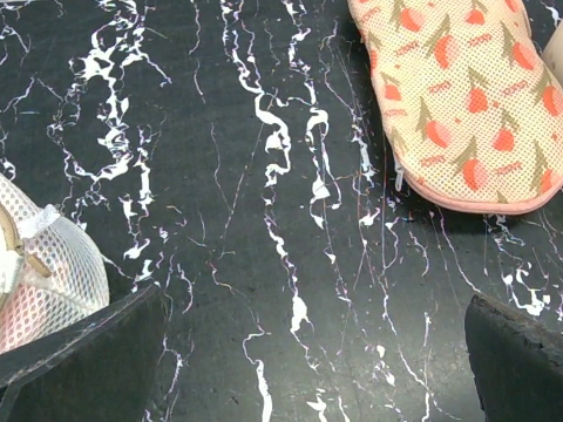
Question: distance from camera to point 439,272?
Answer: 401 millimeters.

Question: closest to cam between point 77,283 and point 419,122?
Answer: Point 77,283.

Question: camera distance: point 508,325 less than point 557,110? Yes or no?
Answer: Yes.

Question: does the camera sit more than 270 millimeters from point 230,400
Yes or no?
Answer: Yes.

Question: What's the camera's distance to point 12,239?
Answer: 300 millimeters.

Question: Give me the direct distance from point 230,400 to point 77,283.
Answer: 131 millimeters.

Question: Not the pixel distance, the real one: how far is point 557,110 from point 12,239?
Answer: 414 millimeters.

